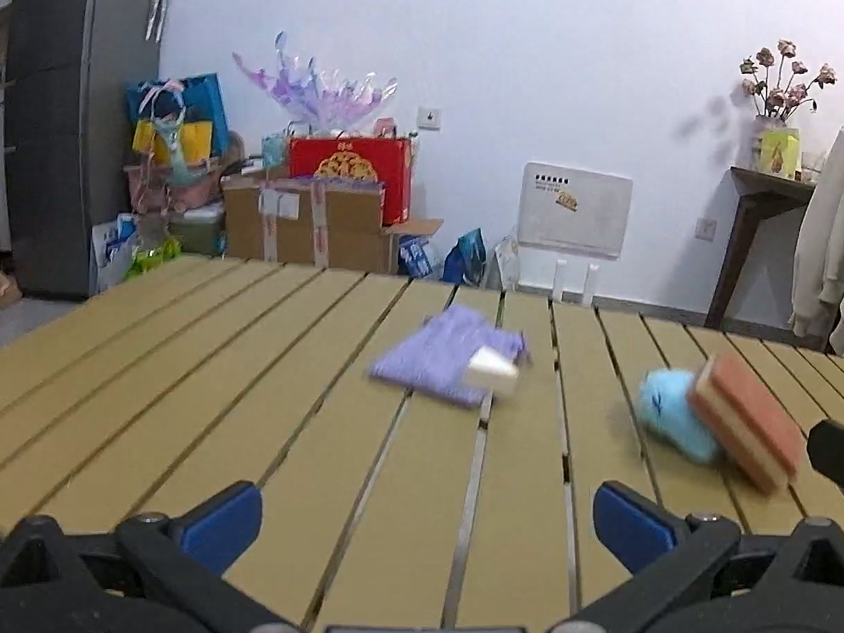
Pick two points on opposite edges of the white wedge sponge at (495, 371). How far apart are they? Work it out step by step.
Real size ≈ 4.2 cm
Endpoints: (468, 362), (518, 380)
Size in the image = √((518 − 468)² + (380 − 362)²) = 53 px
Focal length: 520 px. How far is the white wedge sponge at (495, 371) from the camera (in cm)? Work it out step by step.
Depth = focal length × real size ÷ size in the image = 520 × 4.2 ÷ 53 = 41.2 cm
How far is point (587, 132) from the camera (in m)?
1.856
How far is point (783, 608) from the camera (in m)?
0.055
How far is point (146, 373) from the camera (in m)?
0.397
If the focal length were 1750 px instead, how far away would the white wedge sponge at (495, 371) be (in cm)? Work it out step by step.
Depth = focal length × real size ÷ size in the image = 1750 × 4.2 ÷ 53 = 138.7 cm
